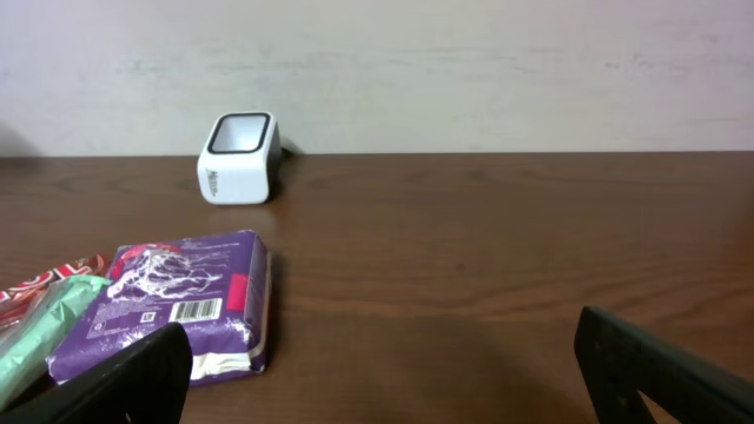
After rotating this photo by 180 degrees, is the teal packet located at <38, 335> to the right or left of the purple pack?
right

Tallying items from right to left across the image, does the purple pack get tallied before the teal packet located at <38, 335>?
yes

